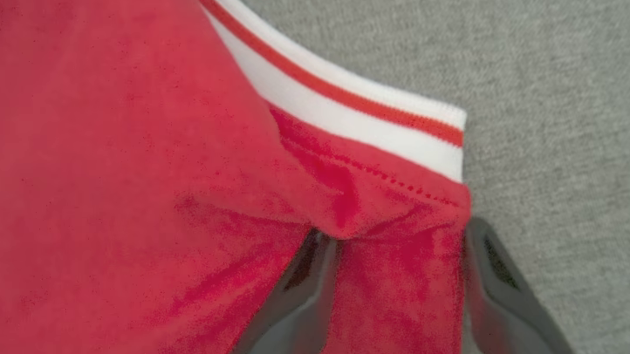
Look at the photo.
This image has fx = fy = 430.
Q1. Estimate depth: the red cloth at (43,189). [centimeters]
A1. It's 12.1 cm away.

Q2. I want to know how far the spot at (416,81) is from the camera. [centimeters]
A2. Depth: 10.3 cm.

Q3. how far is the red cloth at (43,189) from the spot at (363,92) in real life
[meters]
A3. 0.086 m

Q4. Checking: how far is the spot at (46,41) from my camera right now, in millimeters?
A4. I'd say 127 mm.

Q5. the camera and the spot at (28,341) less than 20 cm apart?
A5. Yep.

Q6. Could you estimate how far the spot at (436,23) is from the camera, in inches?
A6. Roughly 4.2 in from the viewpoint.

